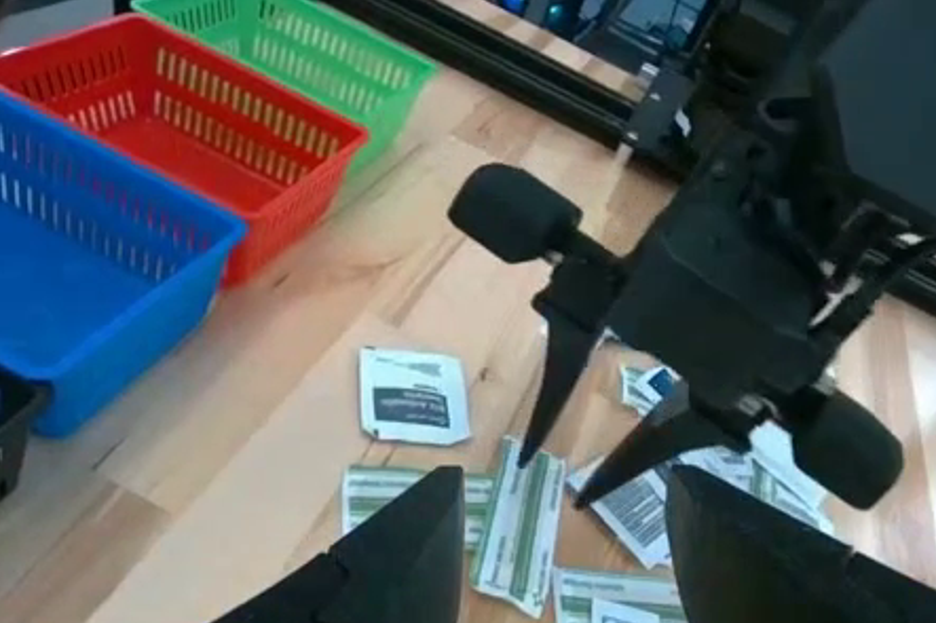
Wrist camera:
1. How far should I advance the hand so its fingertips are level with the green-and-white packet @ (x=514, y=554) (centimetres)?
15.7 centimetres from the fingertips.
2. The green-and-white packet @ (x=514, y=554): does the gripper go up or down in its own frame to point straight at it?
It's down in the gripper's frame.
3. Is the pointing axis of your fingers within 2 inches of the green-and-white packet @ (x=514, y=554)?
Nope.
